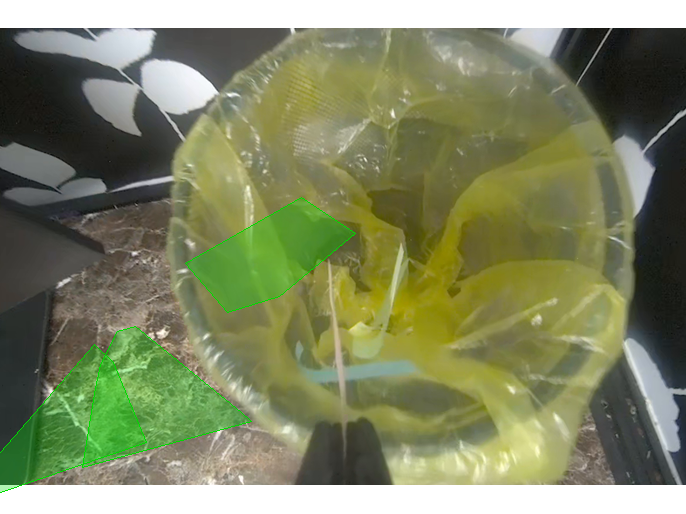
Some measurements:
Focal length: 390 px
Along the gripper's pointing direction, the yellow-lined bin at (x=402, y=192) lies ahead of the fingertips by 0.274 m.
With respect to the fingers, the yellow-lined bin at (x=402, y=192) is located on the right.
